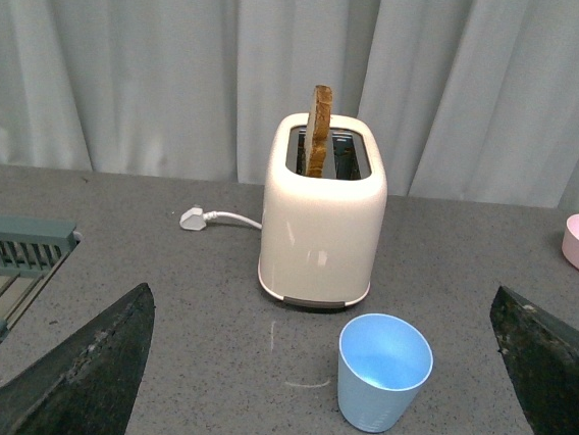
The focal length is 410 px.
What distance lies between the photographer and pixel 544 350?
0.267ft

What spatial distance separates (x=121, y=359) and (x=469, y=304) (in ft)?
1.67

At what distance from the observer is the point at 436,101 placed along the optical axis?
0.65 metres

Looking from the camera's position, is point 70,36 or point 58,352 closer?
point 58,352

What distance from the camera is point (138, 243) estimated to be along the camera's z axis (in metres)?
0.57

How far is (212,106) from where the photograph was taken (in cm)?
68.1

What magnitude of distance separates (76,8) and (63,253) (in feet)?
1.21

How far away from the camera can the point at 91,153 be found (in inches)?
29.31

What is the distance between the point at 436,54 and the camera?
2.011 feet

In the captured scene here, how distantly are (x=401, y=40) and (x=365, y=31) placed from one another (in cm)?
5.7

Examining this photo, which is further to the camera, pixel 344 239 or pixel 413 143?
pixel 413 143

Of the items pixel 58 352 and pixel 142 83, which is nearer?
pixel 58 352

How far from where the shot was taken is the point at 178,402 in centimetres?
37.5

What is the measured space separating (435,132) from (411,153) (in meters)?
0.06

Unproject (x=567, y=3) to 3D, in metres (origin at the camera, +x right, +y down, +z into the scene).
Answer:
(0.376, -0.290, 0.560)

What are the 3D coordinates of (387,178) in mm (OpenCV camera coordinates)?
(173, -69, 720)

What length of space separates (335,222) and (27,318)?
0.36 m

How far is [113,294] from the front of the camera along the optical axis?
486mm

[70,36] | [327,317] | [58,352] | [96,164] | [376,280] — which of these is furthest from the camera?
[96,164]

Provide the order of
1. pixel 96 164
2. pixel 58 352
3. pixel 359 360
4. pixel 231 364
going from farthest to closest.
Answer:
pixel 96 164
pixel 231 364
pixel 359 360
pixel 58 352

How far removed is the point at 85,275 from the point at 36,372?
1.635ft

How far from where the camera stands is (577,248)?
1.890ft

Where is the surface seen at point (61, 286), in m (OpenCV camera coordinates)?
(-0.283, 0.085, 0.495)
